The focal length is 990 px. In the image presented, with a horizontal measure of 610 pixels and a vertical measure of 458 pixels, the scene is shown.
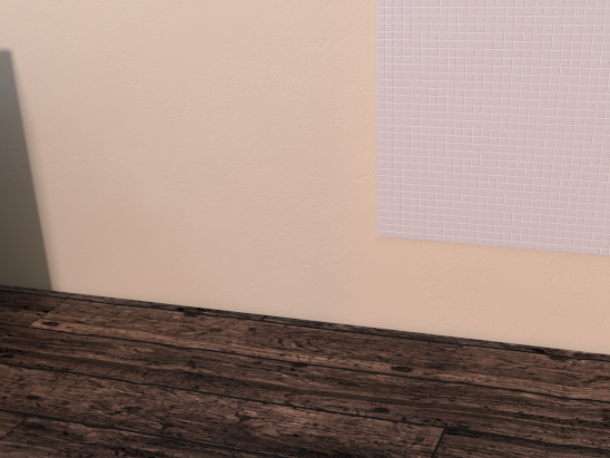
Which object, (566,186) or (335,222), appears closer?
(566,186)

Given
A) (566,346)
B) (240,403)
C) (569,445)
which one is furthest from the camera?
(566,346)

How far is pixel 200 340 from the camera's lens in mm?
2559

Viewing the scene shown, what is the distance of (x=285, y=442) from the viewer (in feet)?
6.76

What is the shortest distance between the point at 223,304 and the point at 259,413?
604 millimetres

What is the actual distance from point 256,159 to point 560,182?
2.48 ft

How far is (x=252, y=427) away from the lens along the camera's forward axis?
2127 mm

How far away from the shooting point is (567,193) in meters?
2.28

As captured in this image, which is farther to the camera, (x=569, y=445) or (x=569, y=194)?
(x=569, y=194)

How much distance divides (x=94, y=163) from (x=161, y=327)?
19.0 inches

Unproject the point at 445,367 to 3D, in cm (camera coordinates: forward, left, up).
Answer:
(237, -34, -33)

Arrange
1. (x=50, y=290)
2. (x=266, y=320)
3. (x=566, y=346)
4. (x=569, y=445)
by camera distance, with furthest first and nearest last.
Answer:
(x=50, y=290)
(x=266, y=320)
(x=566, y=346)
(x=569, y=445)

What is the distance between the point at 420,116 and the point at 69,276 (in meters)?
1.17

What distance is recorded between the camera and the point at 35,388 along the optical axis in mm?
2336

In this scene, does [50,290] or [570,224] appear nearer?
[570,224]

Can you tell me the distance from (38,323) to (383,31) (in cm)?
122

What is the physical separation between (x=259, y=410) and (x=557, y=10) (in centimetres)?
108

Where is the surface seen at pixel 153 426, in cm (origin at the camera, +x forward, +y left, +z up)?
(215, 34, -43)

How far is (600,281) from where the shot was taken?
7.67 feet

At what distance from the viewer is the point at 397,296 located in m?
2.54

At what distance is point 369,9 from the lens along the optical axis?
7.54 ft

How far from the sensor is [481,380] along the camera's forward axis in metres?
2.30

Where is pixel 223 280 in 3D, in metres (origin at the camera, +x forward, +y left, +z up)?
(2.70, 0.22, -0.14)
